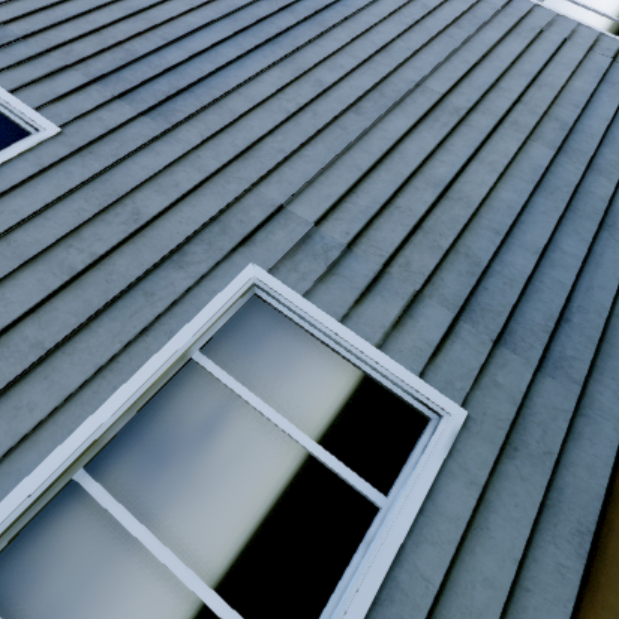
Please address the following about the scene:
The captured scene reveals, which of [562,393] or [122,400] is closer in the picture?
[122,400]

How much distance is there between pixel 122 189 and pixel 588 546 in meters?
3.04

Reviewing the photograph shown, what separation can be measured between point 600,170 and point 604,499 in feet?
8.58

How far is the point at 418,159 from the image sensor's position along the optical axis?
353 centimetres

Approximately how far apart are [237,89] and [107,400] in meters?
2.59

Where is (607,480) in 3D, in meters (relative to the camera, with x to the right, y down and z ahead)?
(1.44, 0.82, 2.49)

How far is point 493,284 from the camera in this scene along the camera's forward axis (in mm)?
3033

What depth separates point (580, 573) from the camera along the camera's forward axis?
2.23m

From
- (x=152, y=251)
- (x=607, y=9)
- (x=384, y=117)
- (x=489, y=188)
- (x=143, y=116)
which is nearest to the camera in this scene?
(x=152, y=251)

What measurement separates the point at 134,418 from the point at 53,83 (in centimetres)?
257

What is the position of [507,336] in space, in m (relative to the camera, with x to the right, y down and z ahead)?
(1.12, 0.15, 2.84)

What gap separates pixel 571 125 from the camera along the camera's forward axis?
4145 millimetres

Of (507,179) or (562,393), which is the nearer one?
(562,393)

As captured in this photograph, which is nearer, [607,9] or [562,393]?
[562,393]

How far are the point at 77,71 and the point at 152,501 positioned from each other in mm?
3072

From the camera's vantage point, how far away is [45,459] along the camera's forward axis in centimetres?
200

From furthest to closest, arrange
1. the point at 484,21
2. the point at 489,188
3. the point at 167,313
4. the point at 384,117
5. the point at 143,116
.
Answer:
the point at 484,21 > the point at 384,117 > the point at 489,188 > the point at 143,116 > the point at 167,313

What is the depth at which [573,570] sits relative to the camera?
2229 millimetres

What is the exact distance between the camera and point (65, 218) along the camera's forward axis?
8.71 feet

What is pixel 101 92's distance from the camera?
10.7 ft

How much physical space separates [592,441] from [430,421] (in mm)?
844

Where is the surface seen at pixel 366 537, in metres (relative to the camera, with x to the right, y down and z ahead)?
(0.24, 0.98, 2.15)

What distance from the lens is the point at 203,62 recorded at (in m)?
3.69
